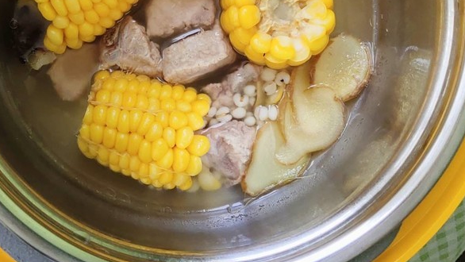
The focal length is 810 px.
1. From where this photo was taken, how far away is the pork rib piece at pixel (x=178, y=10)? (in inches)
14.5 in
